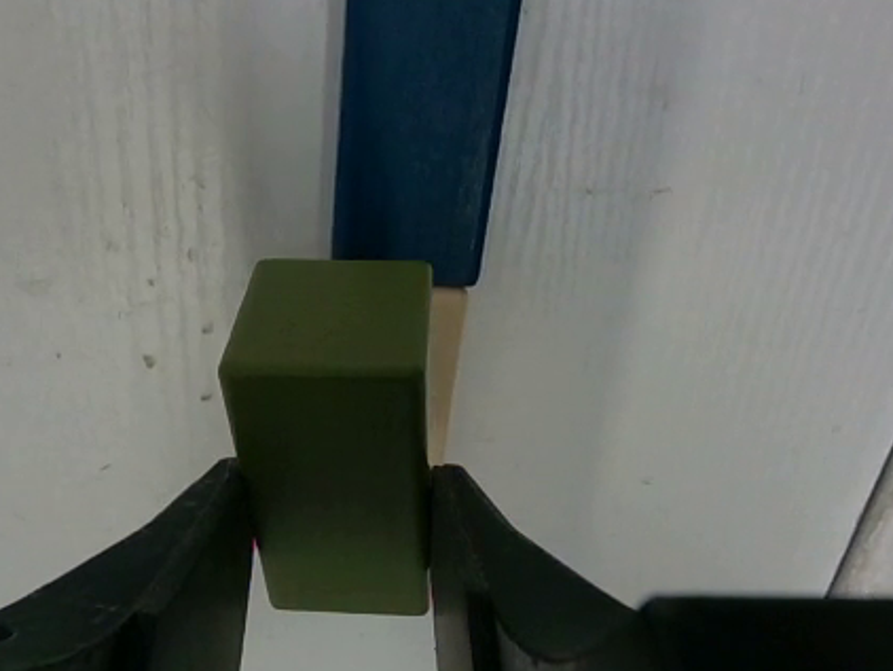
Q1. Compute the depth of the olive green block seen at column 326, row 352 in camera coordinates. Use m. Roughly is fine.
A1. About 0.12 m.

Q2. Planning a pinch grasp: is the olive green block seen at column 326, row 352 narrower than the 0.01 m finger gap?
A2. No.

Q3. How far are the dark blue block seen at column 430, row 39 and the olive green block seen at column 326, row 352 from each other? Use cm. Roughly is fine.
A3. About 6 cm.

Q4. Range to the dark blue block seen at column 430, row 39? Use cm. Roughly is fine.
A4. About 14 cm.

